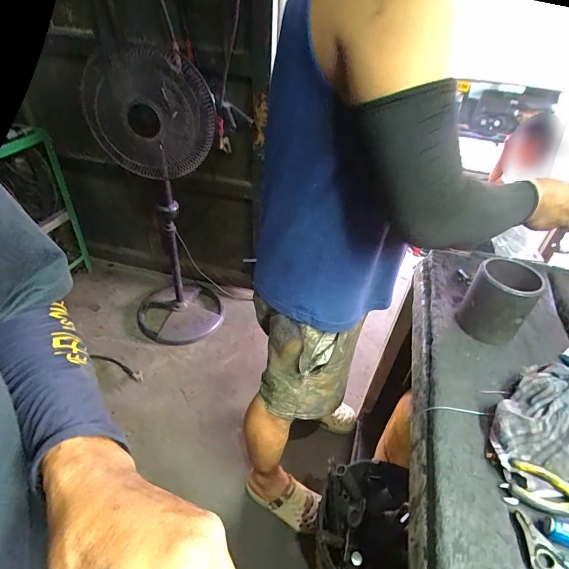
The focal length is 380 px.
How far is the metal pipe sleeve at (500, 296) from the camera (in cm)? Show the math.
Edge pixels: (521, 261), (480, 341)
Actual size: about 17.2 cm
Apparent size = sqrt((521 - 480)^2 + (341 - 261)^2) = 90 px
Depth = focal length * actual size / apparent size = 380 * 17.2 / 90 = 72.6 cm
